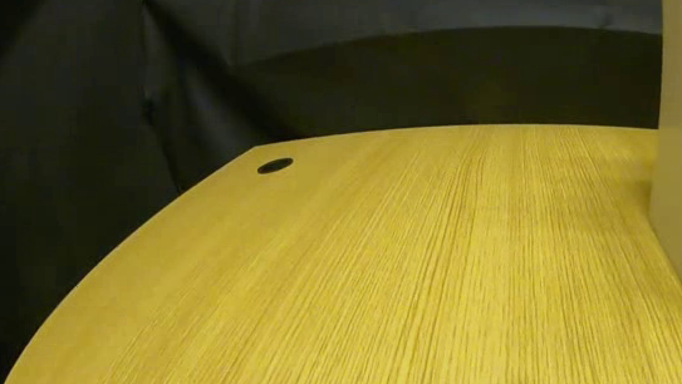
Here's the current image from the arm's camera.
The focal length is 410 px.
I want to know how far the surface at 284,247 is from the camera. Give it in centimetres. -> 32.3
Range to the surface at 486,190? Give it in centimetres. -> 34.6
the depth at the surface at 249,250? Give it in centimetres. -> 33.7
